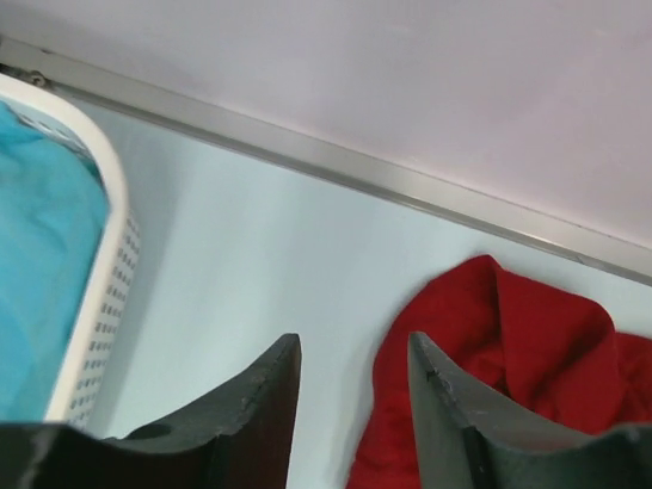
If the robot picked up the red cloth @ x=540, y=342, it would carry it to the white plastic basket @ x=38, y=107 by moving it to the left in the frame.
Considering only the image's vertical axis, the way the white plastic basket @ x=38, y=107 lies from the red cloth @ x=540, y=342 is up.
